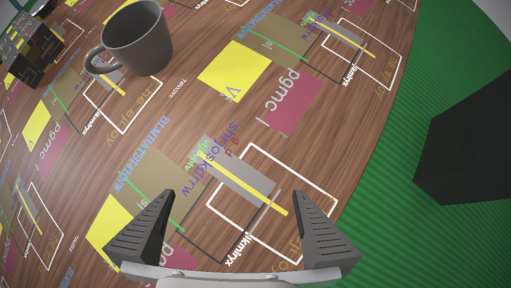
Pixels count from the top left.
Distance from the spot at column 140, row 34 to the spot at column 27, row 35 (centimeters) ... 23.0
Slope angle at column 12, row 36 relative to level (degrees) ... 0
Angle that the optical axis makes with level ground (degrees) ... 75
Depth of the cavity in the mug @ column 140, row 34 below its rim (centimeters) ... 6.2
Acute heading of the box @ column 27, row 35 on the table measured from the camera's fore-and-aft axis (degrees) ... 61
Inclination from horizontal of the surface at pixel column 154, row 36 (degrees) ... 88
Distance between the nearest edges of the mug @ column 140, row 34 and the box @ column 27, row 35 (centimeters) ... 16.2
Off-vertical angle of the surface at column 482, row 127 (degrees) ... 0
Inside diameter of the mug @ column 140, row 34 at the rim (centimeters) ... 7.2
